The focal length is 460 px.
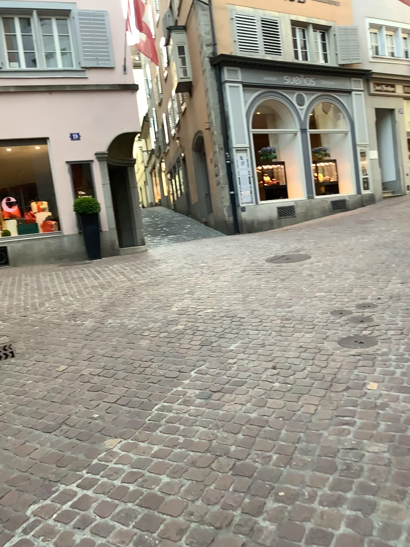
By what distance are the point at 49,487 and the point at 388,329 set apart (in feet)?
8.98

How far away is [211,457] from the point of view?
2.25m

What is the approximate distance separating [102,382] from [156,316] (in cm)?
155

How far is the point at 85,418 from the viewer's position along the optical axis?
9.20 ft

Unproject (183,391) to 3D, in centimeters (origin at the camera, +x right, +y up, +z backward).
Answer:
(-14, -82, -302)

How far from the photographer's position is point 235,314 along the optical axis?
457cm

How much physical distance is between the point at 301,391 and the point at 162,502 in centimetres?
116

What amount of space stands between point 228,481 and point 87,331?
2857 mm

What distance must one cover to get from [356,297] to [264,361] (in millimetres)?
1778

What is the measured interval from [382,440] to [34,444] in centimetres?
187

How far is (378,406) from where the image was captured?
249 cm

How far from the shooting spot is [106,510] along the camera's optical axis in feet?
6.45

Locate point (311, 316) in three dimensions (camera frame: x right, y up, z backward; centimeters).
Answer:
(100, -45, -423)

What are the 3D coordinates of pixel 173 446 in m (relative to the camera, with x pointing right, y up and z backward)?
(-0.16, -0.94, -2.39)

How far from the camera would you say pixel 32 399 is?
3.17 m

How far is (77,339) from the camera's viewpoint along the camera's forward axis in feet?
14.3

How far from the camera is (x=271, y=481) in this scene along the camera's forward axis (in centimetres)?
201

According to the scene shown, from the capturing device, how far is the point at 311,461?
210 cm
